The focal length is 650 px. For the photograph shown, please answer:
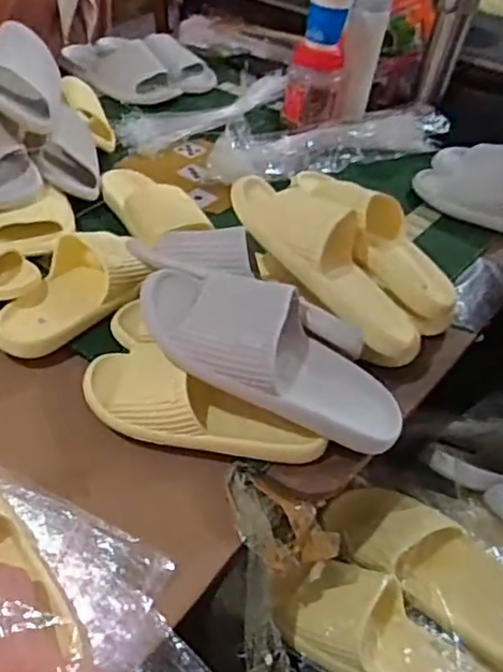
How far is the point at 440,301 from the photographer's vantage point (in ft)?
2.627

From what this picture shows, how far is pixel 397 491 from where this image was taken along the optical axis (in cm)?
80.0

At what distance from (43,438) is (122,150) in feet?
1.995

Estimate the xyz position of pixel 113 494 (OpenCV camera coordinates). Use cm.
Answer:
(-13.1, 15.0, 59.3)

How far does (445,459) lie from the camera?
79.7 centimetres

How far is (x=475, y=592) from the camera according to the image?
683 millimetres

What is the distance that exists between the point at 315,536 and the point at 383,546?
110 mm

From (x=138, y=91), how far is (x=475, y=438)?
2.667 ft

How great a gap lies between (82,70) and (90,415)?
941 mm

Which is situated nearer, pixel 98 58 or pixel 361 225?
pixel 361 225

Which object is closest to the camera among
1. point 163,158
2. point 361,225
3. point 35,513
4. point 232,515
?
point 35,513

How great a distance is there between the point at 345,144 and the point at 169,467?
737 mm

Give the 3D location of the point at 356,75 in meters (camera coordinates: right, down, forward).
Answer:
(0.178, -0.456, 1.250)

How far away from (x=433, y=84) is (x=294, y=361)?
0.900 meters

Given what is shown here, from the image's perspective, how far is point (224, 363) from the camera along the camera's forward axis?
0.606 m

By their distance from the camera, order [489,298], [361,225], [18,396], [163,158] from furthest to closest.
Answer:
[163,158], [489,298], [361,225], [18,396]

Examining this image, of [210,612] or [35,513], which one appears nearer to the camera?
[35,513]

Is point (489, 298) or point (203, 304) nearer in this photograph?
point (203, 304)

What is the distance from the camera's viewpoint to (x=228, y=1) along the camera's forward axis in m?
1.546

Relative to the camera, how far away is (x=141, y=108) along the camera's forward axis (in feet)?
3.820

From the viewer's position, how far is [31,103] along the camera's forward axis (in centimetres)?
84.0

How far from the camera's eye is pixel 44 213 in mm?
847

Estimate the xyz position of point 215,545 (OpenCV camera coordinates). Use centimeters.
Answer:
(-3.3, 18.7, 56.3)
